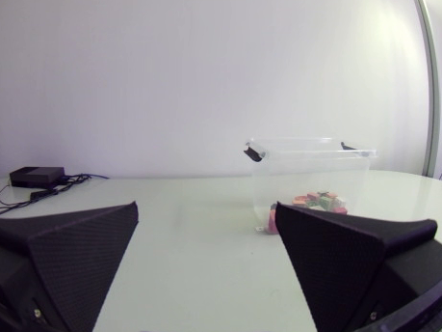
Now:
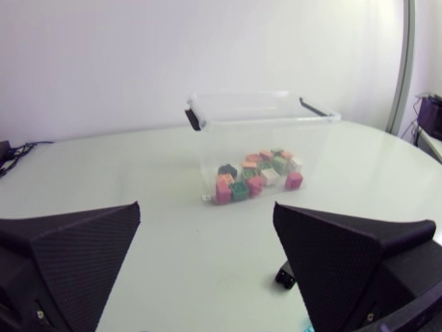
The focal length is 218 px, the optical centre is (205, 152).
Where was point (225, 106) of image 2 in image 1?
[277, 150]
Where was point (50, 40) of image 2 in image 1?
[117, 83]
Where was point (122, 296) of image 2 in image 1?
[173, 303]
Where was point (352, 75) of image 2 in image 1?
[388, 124]
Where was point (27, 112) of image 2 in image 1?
[87, 145]
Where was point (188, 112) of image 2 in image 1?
[247, 151]
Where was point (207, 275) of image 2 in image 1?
[260, 289]
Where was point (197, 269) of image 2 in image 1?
[250, 284]
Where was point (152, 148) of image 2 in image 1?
[207, 190]
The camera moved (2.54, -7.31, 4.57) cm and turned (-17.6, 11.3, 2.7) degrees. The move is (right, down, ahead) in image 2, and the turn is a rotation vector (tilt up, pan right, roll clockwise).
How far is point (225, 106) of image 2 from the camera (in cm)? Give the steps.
In image 1: (277, 150)
Lens distortion: small
Without the rotation = (277, 150) rotated by (17.6, -11.3, -2.7) degrees = (232, 80)
Shift in y = 80 - 106 = -26 px
Pixels from centre = 80 - 152 = -72 px
Depth = (focal length * move down - pixels from centre * move ahead) / shift = (218 * (-7.31) - (-72) * 4.57) / (-26) = (-1593.58 - (-329.04)) / (-26) = -1264.54 / (-26) = 48.6 cm
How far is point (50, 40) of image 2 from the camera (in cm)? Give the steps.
In image 1: (117, 83)
Lens distortion: too large to triangulate
Estimated depth: about 49.6 cm
